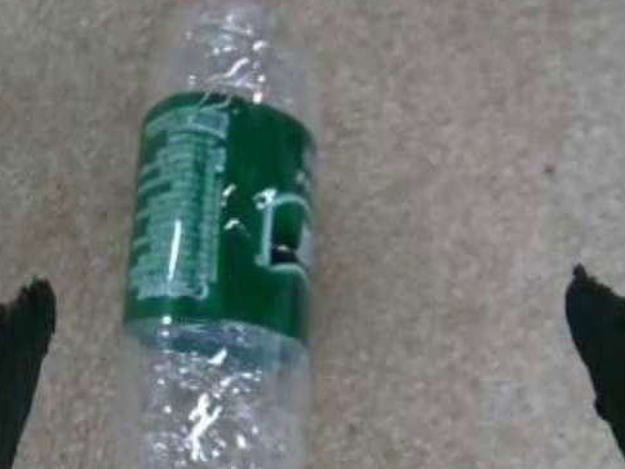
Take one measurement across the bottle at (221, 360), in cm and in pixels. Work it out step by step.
Real size ≈ 5.7 cm
Endpoints: (122, 356), (308, 364)
Size in pixels = √((308 − 122)² + (364 − 356)²) = 186 px
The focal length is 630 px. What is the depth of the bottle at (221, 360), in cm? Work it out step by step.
Distance = focal length × real size / size in pixels = 630 × 5.7 / 186 = 19.3 cm
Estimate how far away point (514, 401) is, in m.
0.243
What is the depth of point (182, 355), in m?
0.182
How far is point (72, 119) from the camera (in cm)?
24.4
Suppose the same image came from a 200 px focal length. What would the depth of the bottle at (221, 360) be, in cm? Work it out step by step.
Distance = focal length × real size / size in pixels = 200 × 5.7 / 186 = 6.1 cm
